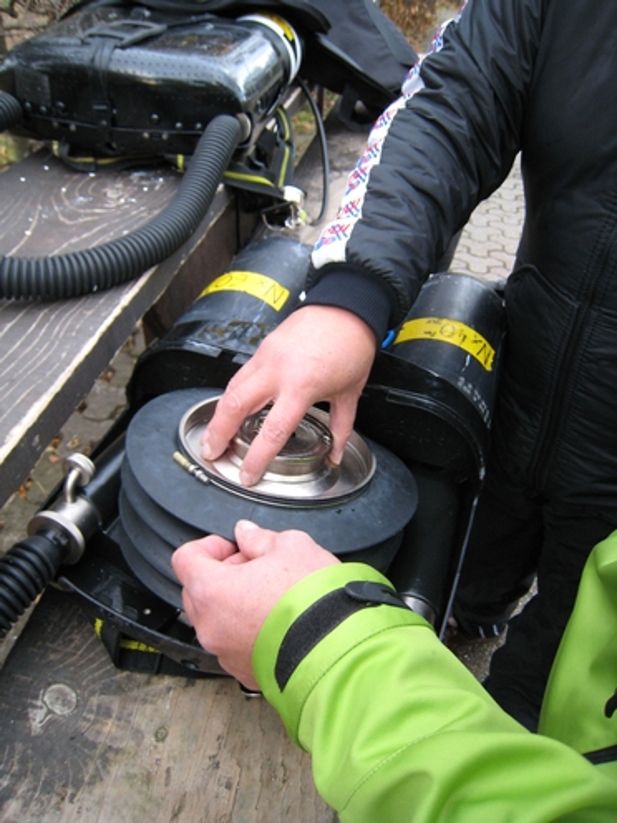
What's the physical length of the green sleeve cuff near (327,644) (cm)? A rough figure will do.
Approximately 12 centimetres
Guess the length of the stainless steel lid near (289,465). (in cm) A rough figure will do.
Approximately 18 centimetres
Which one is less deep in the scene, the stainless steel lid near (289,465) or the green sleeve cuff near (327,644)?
The green sleeve cuff
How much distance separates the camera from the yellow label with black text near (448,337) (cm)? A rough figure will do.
Approximately 103 centimetres
